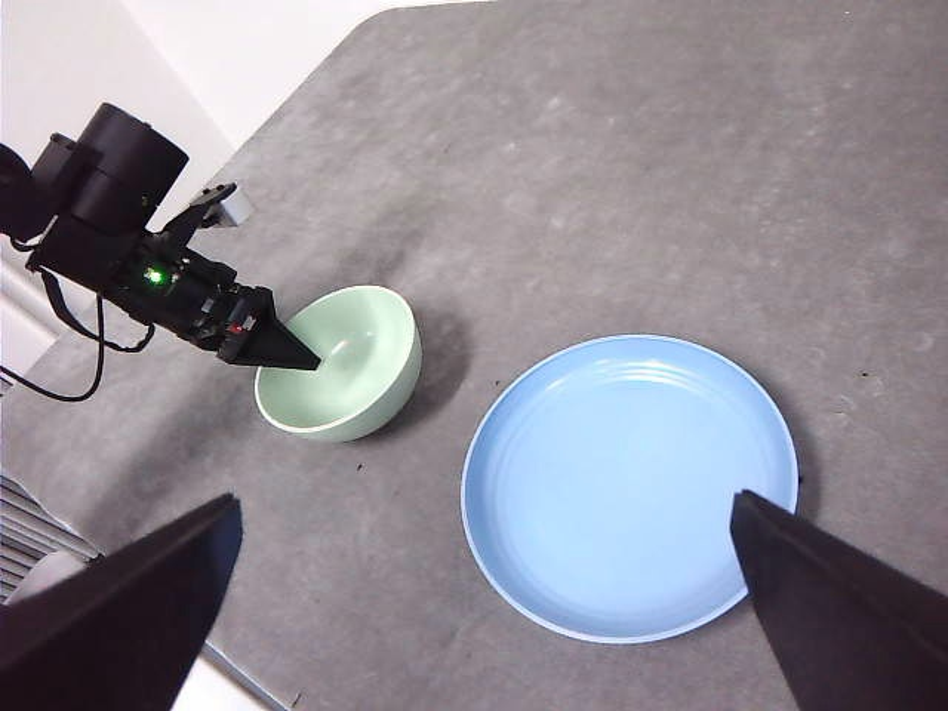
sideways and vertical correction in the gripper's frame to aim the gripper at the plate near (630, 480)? 9 cm right and 15 cm down
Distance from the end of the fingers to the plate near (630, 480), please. roughly 31 cm
